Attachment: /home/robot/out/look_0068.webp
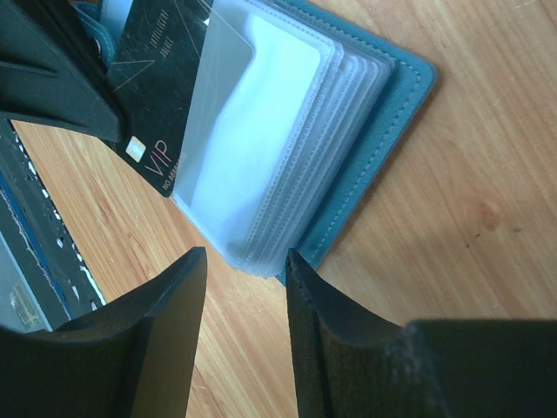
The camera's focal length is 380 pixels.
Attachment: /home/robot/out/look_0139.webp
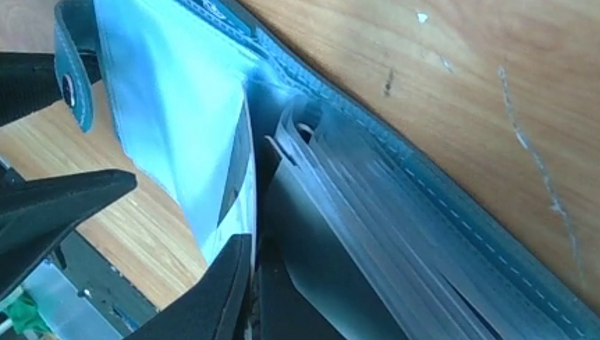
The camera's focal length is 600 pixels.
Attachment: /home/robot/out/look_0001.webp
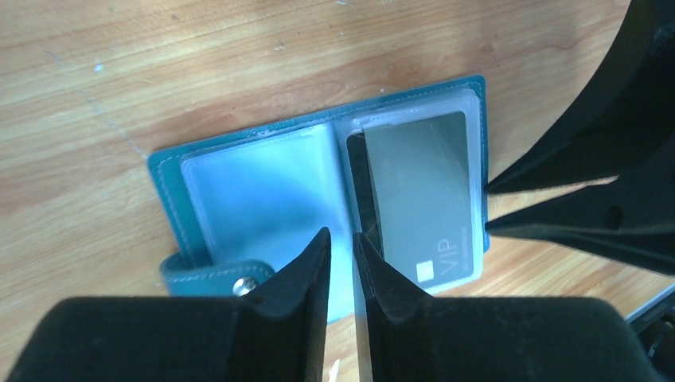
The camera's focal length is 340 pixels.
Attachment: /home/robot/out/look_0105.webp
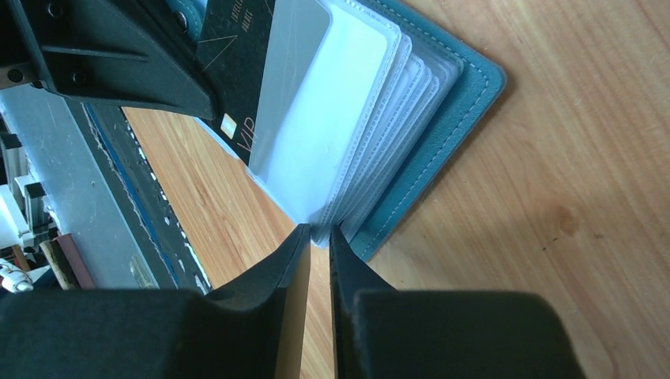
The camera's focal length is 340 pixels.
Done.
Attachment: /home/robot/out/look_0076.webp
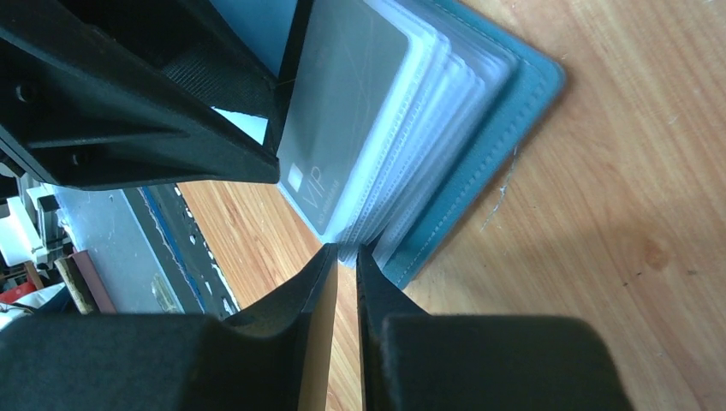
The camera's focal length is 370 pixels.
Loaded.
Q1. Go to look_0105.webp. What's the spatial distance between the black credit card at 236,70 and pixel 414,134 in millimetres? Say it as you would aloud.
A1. Eighty-three millimetres

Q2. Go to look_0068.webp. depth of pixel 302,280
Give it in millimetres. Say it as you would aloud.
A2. One hundred six millimetres

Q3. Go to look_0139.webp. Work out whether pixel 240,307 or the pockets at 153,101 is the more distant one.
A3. The pockets at 153,101

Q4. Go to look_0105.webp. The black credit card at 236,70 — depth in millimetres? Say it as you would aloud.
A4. One hundred forty-six millimetres

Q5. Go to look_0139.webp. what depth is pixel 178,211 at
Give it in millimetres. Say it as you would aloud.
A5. Two hundred thirty-eight millimetres

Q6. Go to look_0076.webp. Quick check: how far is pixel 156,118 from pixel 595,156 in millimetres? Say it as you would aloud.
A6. One hundred thirty-two millimetres

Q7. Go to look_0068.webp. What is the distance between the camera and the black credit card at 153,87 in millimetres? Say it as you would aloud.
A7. One hundred fifty-five millimetres

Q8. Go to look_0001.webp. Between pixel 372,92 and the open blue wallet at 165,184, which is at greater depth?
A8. Pixel 372,92

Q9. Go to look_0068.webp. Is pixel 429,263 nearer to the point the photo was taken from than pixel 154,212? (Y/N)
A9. Y

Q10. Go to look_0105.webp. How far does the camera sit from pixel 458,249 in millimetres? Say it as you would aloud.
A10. One hundred twenty-eight millimetres

